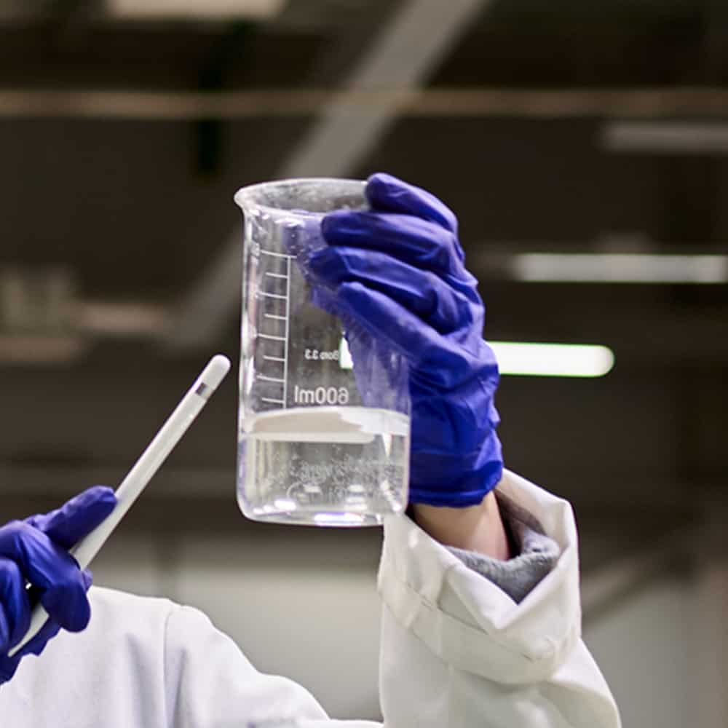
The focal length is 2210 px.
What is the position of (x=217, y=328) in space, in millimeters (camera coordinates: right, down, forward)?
(-496, -119, 7487)

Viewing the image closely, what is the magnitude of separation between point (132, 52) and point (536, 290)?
162 cm

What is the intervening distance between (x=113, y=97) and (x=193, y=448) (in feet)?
4.19

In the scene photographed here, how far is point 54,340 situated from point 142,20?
3.64 feet

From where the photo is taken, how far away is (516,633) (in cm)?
183

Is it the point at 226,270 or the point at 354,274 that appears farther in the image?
the point at 226,270

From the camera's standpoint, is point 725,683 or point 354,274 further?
point 725,683

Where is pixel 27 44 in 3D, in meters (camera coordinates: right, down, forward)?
(-1.10, -1.04, 7.24)

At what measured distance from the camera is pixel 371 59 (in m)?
6.95

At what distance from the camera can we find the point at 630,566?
801 cm

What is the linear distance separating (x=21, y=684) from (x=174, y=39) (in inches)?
206

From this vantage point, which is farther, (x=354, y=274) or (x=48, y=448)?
(x=48, y=448)

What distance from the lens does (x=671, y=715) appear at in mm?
8063

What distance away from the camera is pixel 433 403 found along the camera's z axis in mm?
1796

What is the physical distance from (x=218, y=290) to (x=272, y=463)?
5.87m

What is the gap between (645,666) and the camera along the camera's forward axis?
318 inches

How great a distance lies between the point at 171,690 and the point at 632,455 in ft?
19.2

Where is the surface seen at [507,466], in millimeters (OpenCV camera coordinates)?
(484, 346, 7487)

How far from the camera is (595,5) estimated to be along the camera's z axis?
7.18 m

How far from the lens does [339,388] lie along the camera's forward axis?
5.38 feet

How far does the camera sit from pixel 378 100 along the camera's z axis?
7107 mm
